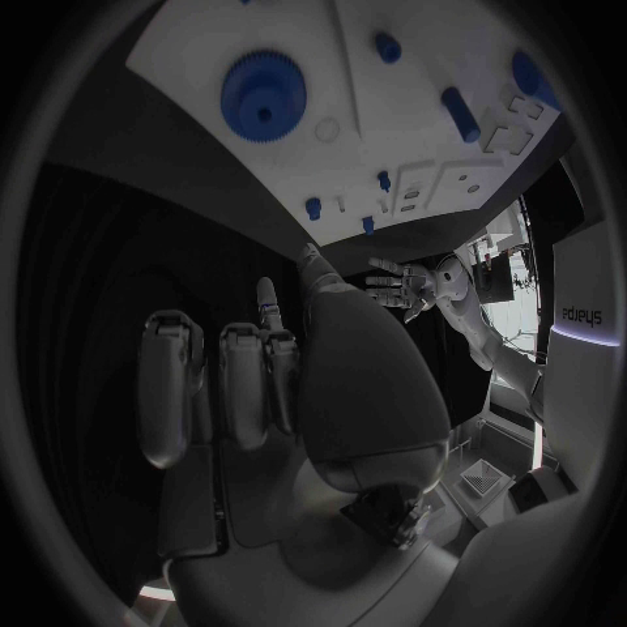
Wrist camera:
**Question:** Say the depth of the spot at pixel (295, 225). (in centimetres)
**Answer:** About 29.7cm

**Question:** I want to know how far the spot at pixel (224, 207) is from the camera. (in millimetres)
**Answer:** About 203mm

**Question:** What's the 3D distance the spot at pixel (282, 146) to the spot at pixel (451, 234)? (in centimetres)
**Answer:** About 52.5cm

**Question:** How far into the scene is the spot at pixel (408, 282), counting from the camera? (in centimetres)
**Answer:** About 38.4cm

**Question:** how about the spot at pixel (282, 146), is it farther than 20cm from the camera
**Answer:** No

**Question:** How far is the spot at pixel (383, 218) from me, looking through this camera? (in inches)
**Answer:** About 11.9in

